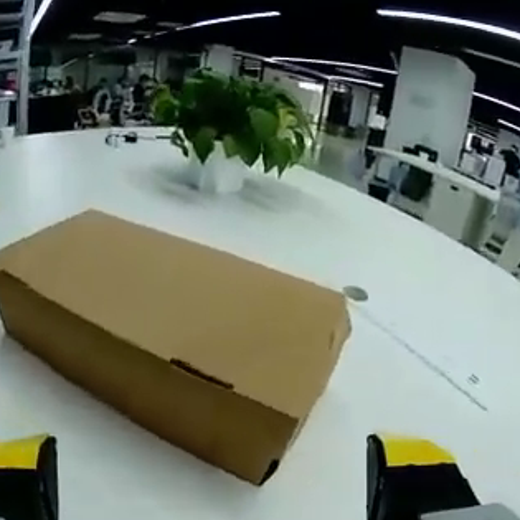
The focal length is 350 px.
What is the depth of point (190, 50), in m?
5.587
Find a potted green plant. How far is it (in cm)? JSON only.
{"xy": [233, 124], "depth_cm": 65.9}
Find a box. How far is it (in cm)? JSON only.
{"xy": [212, 347], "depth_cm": 21.2}
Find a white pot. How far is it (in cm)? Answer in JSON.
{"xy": [218, 177], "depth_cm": 76.3}
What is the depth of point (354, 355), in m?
0.358
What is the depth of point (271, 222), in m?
0.673
